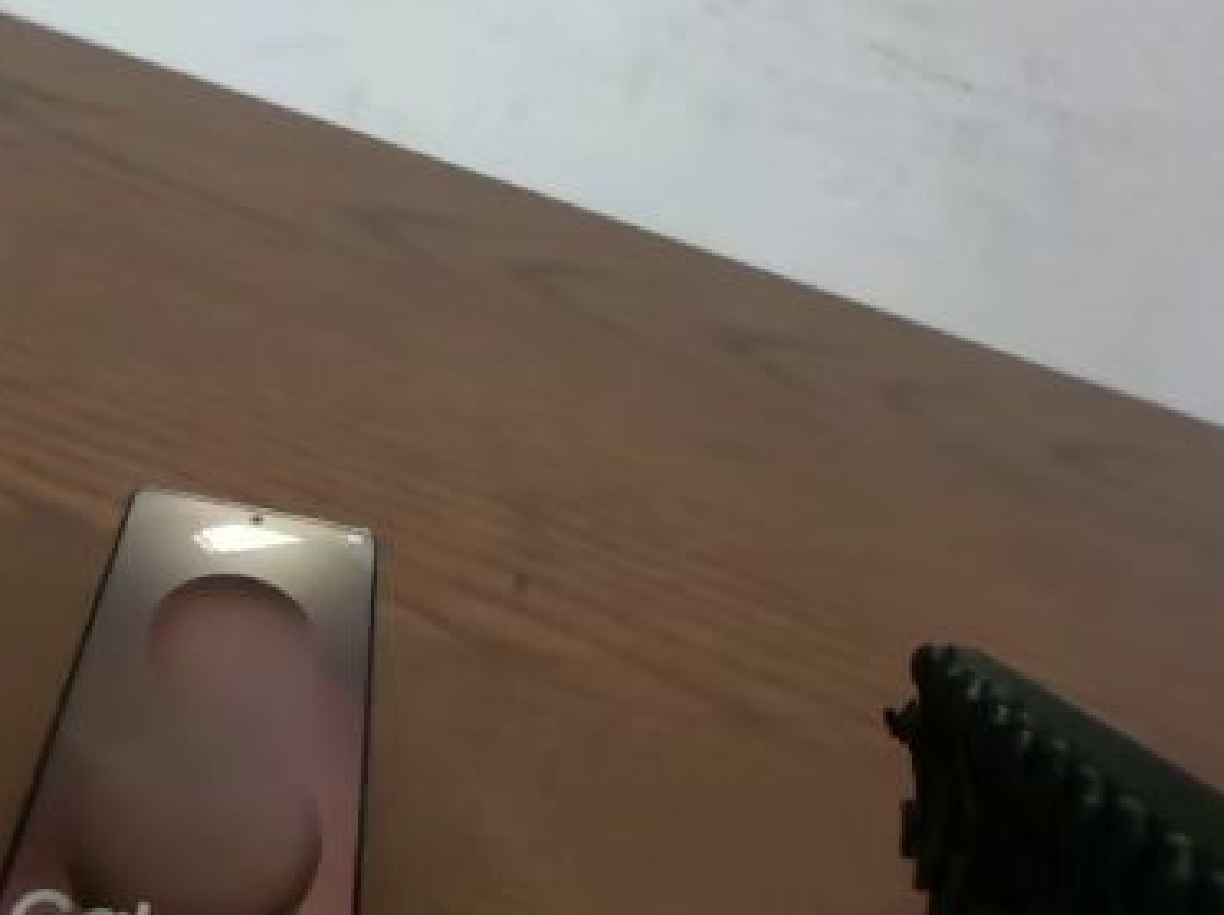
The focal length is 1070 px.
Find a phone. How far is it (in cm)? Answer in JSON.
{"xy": [191, 818], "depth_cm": 24.6}
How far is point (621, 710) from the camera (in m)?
0.321
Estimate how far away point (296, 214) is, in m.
0.511
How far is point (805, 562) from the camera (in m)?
0.413
